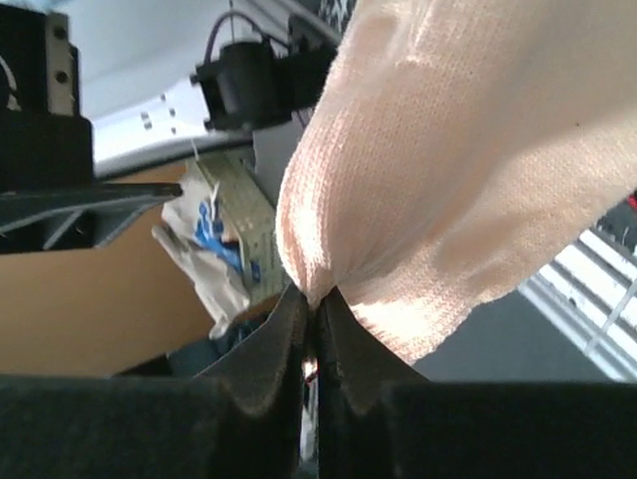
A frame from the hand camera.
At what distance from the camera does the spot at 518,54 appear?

0.138 m

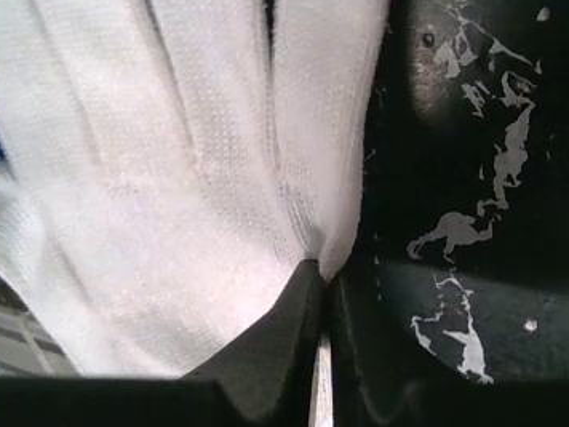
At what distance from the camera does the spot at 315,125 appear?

0.128 m

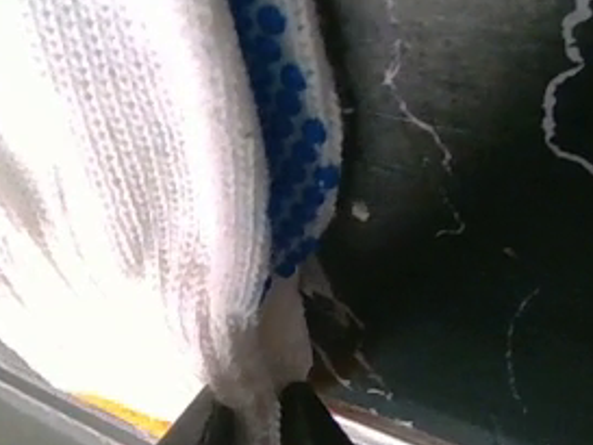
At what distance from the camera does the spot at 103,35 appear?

0.096 m

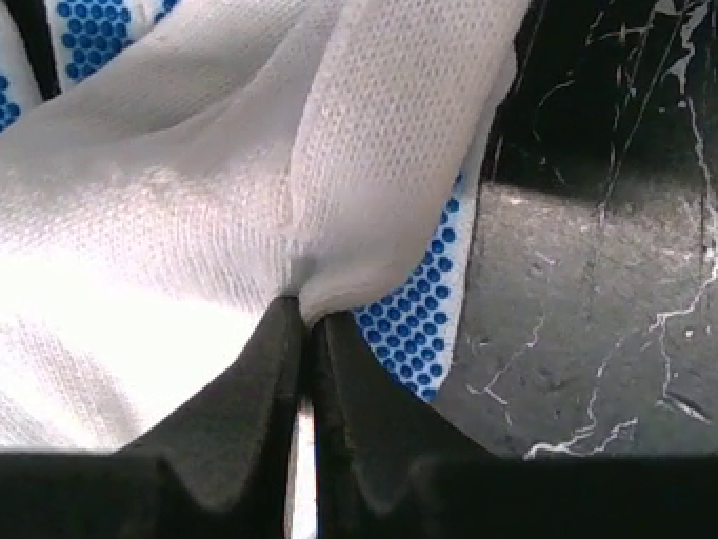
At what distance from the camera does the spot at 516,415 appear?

0.196 m

